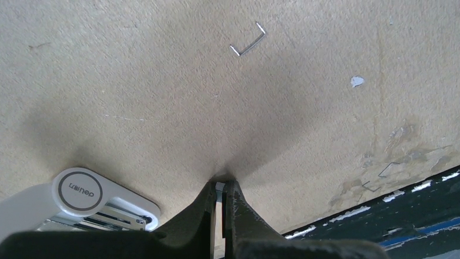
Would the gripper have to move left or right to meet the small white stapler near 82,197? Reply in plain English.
Aligning the TCP with the small white stapler near 82,197 requires a shift to the left.

